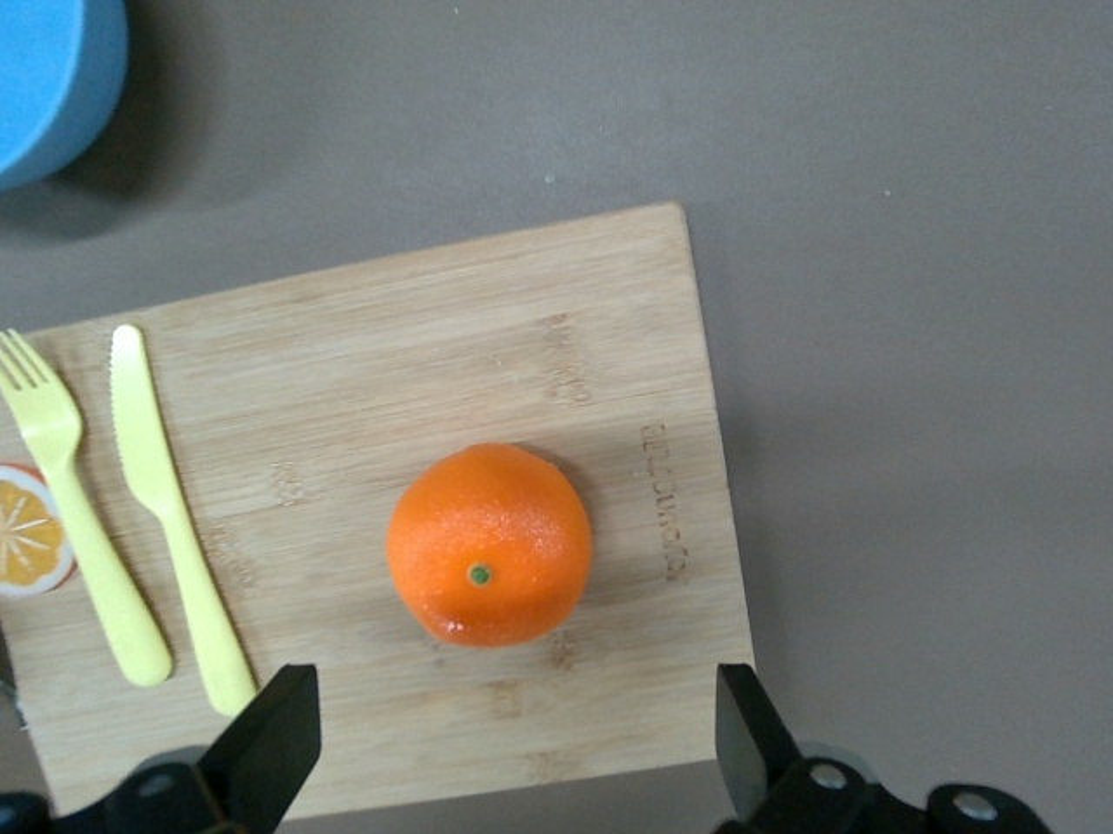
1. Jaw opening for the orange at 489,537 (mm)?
74 mm
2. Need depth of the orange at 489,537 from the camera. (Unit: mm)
227 mm
